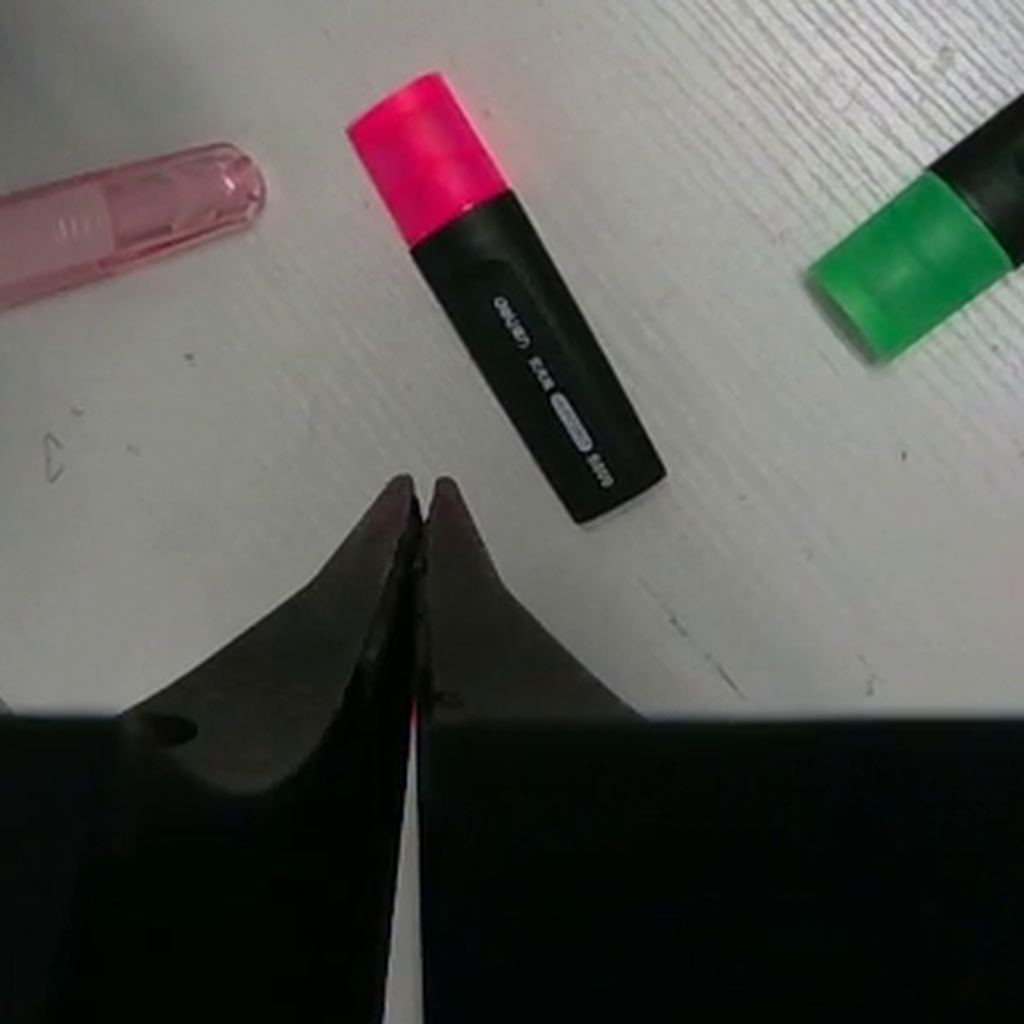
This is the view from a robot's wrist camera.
The estimated width of the pink-capped highlighter located at (477, 248) is 0.025 meters.
The longest side of the pink-capped highlighter located at (477, 248) is approximately 0.104 meters.
The estimated depth of the pink-capped highlighter located at (477, 248) from the camera is 0.270 meters.
